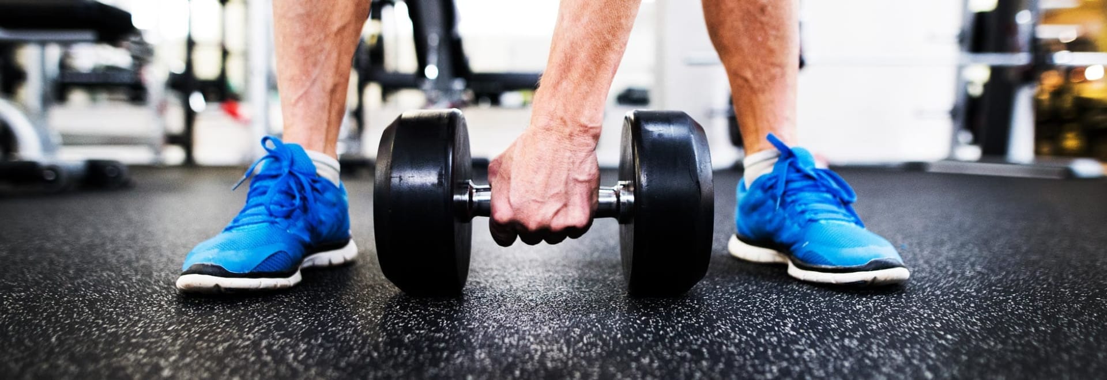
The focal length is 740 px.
Need to know the nearer one: the spot at pixel <836, 238> or the dumbbell at <453, 199>. Answer in a sentence.
Looking at the spot at pixel <836, 238> and the dumbbell at <453, 199>, what sits nearer the lens is the dumbbell at <453, 199>.

is the camera less than 30 cm away from the black dumbbell plate at <422, 202>
Reply YES or NO.
NO

Estimate how far from the lens the white shoe sole at <813, 275> is. Round it. Answer in a sentence.
The distance between the lens and the white shoe sole at <813, 275> is 78 cm.

which of the blue sneaker at <275, 228> and the spot at pixel <599, 4> does the camera see from farther away
Answer in a sentence.
Checking the blue sneaker at <275, 228> against the spot at pixel <599, 4>, the farther from the camera turns out to be the blue sneaker at <275, 228>.

Would the spot at pixel <817, 230> be more than 41 cm from the camera in this shot? Reply YES or NO.
YES

the depth at the spot at pixel <776, 206>? Round it. Answer in a sentence.
Along the camera's viewing axis, the spot at pixel <776, 206> is 86 cm out.

